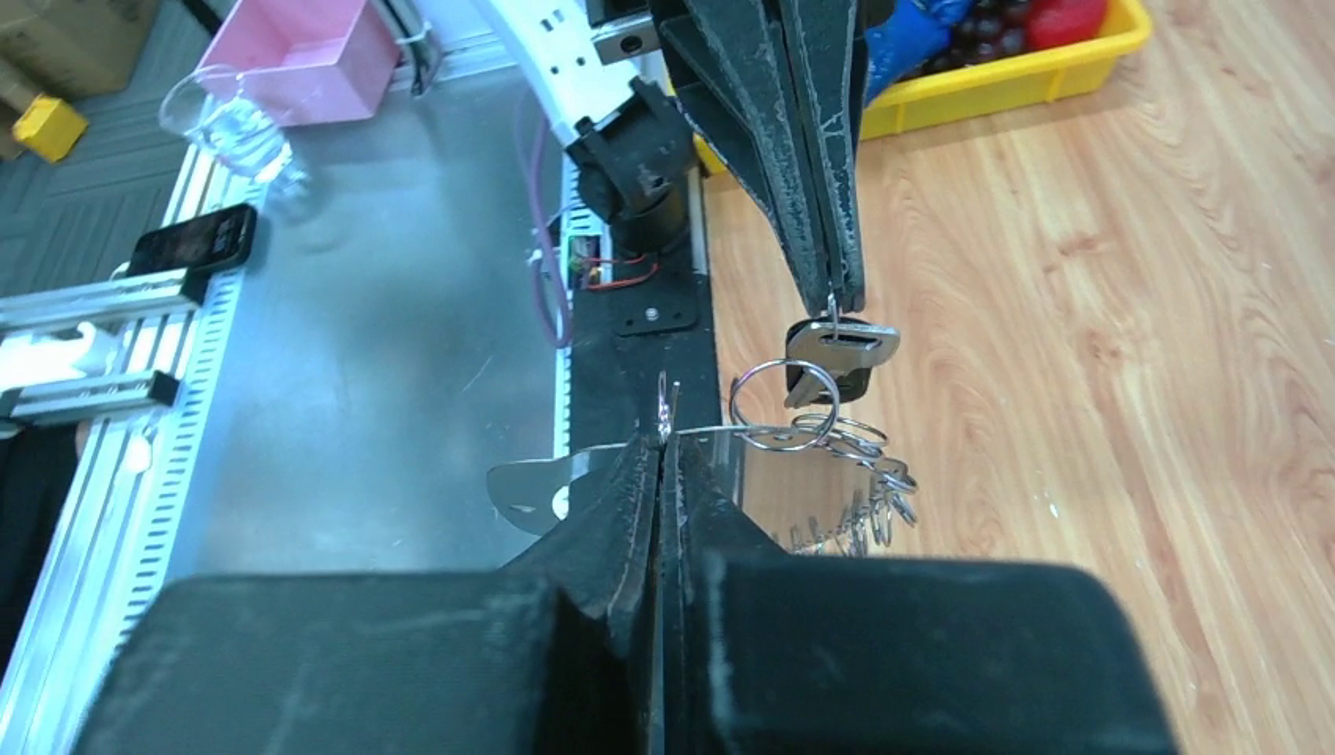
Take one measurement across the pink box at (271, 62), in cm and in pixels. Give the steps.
Actual size ≈ 19.6 cm
Opposite edges: (200, 62), (395, 62)
Apparent size = 395 − 200 = 195 px
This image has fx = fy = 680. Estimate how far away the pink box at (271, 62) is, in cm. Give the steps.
Depth = focal length × actual size / apparent size = 680 × 19.6 / 195 = 68.3 cm
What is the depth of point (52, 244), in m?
2.101
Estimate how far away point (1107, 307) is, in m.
0.486
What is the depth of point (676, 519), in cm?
9.6
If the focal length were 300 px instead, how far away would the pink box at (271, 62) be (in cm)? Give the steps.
Depth = focal length × actual size / apparent size = 300 × 19.6 / 195 = 30.2 cm
